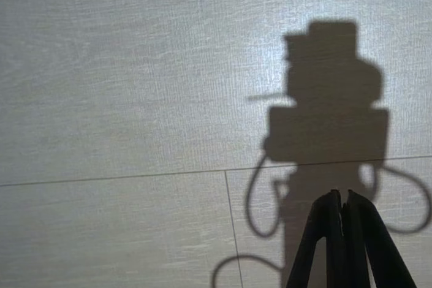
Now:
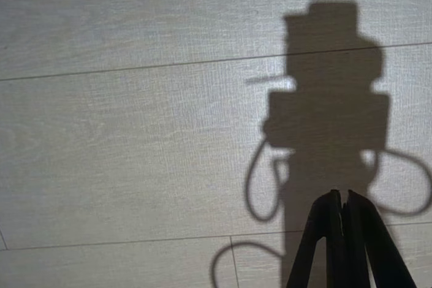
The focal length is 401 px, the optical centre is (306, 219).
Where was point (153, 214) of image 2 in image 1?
[143, 146]
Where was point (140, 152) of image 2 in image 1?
[128, 76]
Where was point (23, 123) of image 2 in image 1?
[2, 42]
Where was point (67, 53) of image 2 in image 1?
out of view
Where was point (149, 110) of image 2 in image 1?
[138, 28]
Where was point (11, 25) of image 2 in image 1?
out of view
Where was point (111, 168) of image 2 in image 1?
[97, 94]
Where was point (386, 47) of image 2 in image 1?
out of view
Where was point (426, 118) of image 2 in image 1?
out of view
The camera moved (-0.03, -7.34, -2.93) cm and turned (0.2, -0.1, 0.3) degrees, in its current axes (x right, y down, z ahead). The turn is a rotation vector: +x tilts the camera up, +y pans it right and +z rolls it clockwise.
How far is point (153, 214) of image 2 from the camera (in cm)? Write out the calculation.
Match in image 1: (143, 146)
Lens distortion: small
With the camera's turn undone = (143, 146) rotated by (-0.2, 0.1, -0.3) degrees = (144, 148)
Disparity in y = 148 - 214 = -66 px
Pixels from centre = 148 - 219 = -71 px
Depth = (focal length * move down - pixels from centre * move ahead) / disparity = (401 * (-7.34) - (-71) * (-2.93)) / (-66) = (-2943.34 - 208.03) / (-66) = -3151.37 / (-66) = 47.7 cm
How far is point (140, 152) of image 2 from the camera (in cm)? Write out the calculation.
Match in image 1: (128, 76)
Lens distortion: small
With the camera's turn undone = (128, 76) rotated by (-0.2, 0.1, -0.3) degrees = (128, 79)
Disparity in y = 79 - 152 = -73 px
Pixels from centre = 79 - 219 = -140 px
Depth = (focal length * move down - pixels from centre * move ahead) / disparity = (401 * (-7.34) - (-140) * (-2.93)) / (-73) = (-2943.34 - 410.2) / (-73) = -3353.54 / (-73) = 45.9 cm
